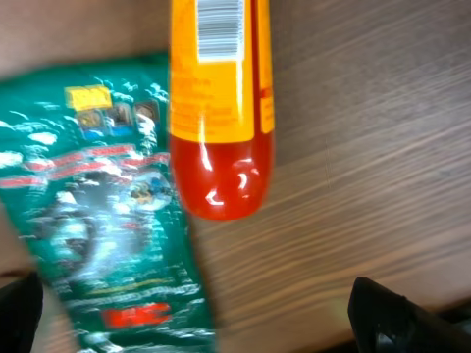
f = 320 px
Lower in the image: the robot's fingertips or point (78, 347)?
point (78, 347)

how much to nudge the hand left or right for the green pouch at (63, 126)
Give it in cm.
left: 8.2 cm

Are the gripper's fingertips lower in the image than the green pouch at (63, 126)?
yes

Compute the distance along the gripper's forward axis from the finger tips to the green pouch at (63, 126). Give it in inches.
approximately 4.6 in

